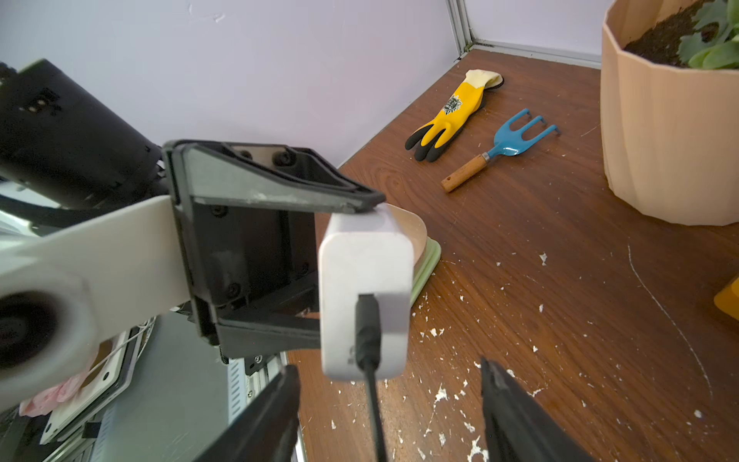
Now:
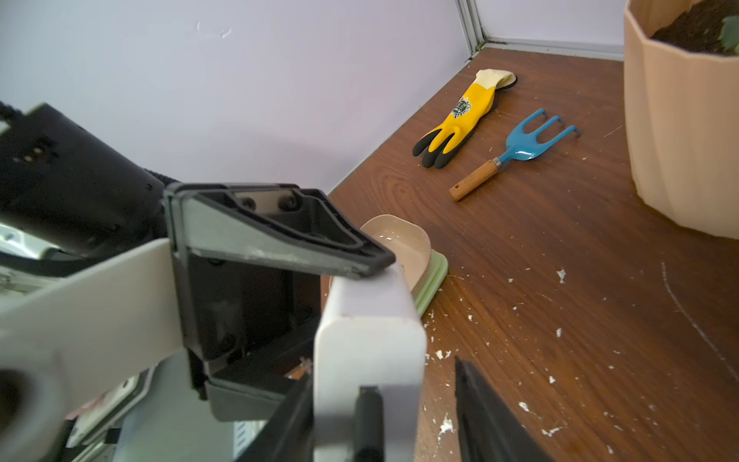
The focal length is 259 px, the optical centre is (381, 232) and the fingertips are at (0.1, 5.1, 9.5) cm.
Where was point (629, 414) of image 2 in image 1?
[600, 374]
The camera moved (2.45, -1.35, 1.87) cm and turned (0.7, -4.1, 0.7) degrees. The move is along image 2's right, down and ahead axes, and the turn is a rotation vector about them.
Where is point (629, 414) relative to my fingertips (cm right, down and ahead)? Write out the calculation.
In image 1: (600, 374)
Lens distortion: small
With the camera's turn undone = (600, 374) rotated by (-0.7, 4.1, -0.7) degrees = (638, 385)
Shift in y = 385 − 414 = -29 px
Pixels from centre = 385 − 232 = 153 px
Depth = (focal length × move down − pixels from centre × move ahead) / shift = (259 × (-1.35) − 153 × 1.87) / (-29) = (-349.65 − 286.11) / (-29) = -635.76 / (-29) = 21.9 cm
Right of the camera ≈ 21.0 cm
Down from the camera ≈ 14.5 cm
Offset = (right, down, depth) − fingertips = (21.0, 14.5, 21.9) − (0.1, 5.1, 9.5) = (20.9, 9.4, 12.4) cm
Between the fingers? no
